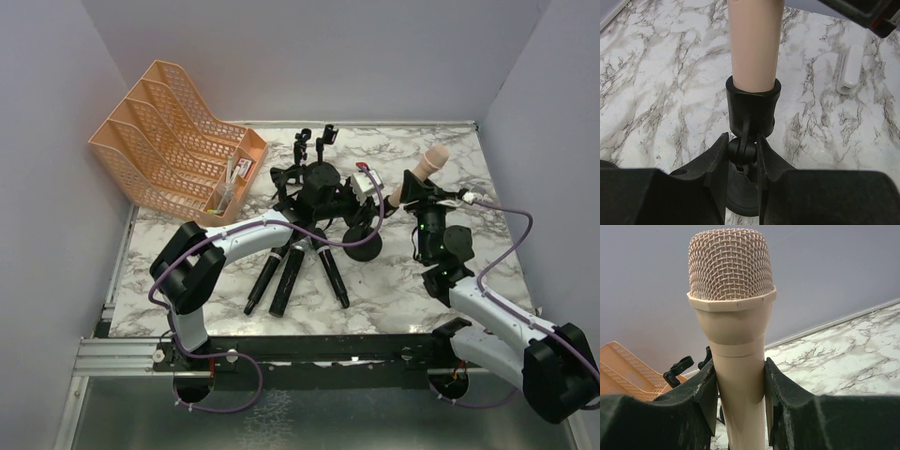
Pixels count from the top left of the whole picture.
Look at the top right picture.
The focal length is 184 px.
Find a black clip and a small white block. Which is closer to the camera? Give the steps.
Black clip: pixel (752, 105), depth ≈ 12.8 cm
Small white block: pixel (848, 70), depth ≈ 34.9 cm
Comparison: 12.8 < 34.9
Closer to the camera: black clip
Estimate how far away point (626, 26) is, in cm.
45.3
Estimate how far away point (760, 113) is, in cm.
13.3
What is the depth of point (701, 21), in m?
0.46
